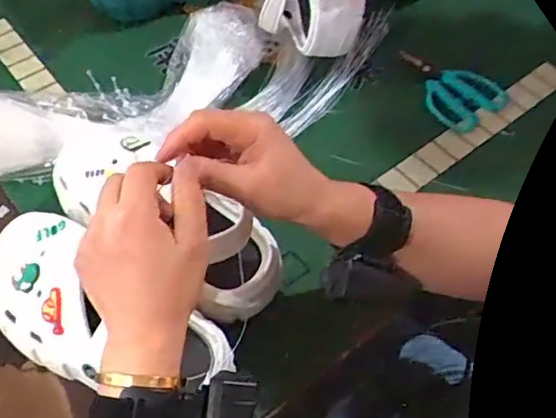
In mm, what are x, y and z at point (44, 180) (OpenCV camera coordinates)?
(-257, -31, 623)

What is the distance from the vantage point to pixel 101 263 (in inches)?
13.55

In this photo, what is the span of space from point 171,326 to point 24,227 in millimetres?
229

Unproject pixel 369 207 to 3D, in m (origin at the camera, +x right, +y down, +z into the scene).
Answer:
(0.071, -0.001, 0.440)

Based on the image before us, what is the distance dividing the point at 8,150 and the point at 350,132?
15.26 inches

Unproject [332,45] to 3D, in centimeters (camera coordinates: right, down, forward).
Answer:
(6.8, -20.5, 71.3)

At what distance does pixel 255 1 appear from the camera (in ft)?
2.652

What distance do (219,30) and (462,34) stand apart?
0.305m

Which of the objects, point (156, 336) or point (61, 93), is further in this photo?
point (61, 93)

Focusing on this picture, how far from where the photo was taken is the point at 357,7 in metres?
0.673

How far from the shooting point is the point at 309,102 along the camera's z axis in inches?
27.27

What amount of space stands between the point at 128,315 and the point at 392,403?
0.346 m

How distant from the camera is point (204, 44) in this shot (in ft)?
2.245

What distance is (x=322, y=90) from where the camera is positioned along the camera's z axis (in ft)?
2.318

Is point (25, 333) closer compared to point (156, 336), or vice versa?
point (156, 336)

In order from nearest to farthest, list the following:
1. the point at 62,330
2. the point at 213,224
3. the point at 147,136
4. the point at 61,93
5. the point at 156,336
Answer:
the point at 156,336
the point at 62,330
the point at 213,224
the point at 147,136
the point at 61,93

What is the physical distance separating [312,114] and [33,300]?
375mm

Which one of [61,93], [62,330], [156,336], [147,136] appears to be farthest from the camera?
[61,93]

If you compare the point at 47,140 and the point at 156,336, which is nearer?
the point at 156,336

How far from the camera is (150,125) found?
24.74 inches

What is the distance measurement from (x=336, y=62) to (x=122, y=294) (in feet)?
1.616

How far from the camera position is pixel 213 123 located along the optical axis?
0.396 meters

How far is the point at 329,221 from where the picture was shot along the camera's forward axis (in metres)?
0.429
